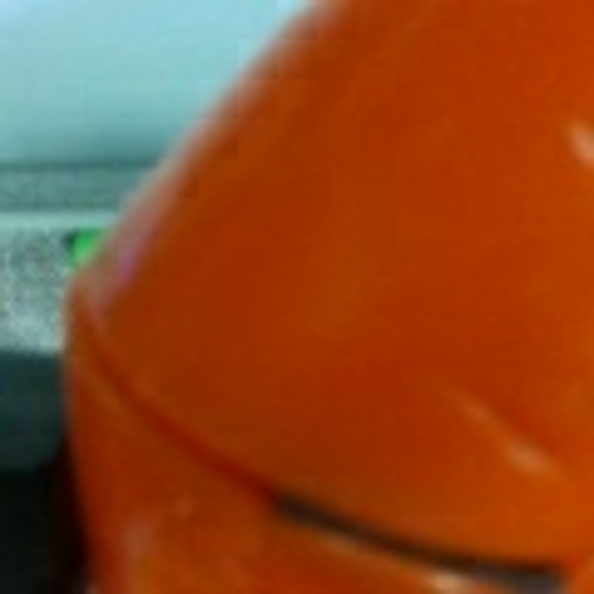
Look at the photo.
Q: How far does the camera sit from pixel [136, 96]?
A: 26.6 cm.
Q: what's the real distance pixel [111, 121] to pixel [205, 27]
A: 4.7 cm.
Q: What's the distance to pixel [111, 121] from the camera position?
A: 26.8 cm.
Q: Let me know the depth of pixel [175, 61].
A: 26.4 cm.
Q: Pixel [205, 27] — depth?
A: 26.1 cm.
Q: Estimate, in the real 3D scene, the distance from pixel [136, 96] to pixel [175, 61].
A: 1.8 cm.
